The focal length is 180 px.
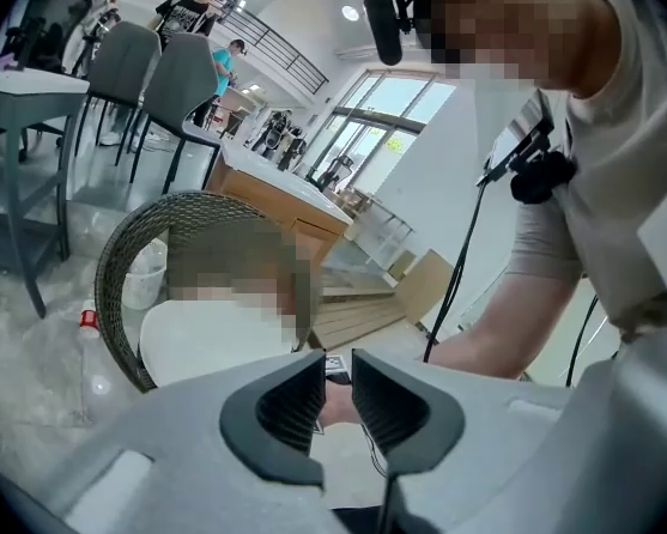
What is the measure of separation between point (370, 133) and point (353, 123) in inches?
33.69

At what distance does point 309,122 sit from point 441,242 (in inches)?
229.59

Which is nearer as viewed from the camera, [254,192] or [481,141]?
[254,192]

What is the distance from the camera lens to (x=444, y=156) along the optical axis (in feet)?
8.024

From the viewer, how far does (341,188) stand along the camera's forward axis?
3.826 m

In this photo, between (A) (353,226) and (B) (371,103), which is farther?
(B) (371,103)

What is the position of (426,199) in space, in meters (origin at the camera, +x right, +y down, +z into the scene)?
(1.512, -1.106, 2.614)

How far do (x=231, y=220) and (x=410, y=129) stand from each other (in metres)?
4.402

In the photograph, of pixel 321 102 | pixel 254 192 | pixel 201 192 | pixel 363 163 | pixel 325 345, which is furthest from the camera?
pixel 321 102

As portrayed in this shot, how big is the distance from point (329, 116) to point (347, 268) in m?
5.829

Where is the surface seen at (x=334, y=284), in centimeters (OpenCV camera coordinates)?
(0.9, 15.4, 158.8)

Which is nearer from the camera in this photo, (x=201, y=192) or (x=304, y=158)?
(x=201, y=192)

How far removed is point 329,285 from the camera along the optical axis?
150.7 cm

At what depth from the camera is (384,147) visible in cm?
360.5

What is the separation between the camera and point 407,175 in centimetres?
285.1

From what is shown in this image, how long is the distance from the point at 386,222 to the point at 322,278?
1.565m

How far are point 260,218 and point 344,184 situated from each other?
397.2cm

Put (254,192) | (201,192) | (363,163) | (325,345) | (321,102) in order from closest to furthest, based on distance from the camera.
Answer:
1. (201,192)
2. (254,192)
3. (325,345)
4. (363,163)
5. (321,102)

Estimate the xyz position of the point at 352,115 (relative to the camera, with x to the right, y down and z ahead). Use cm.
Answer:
(50.0, -441.2, 430.1)

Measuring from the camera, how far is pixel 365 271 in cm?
227.6

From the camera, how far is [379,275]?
103.76 inches

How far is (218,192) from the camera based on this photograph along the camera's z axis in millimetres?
486

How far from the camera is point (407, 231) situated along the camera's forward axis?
7.942ft
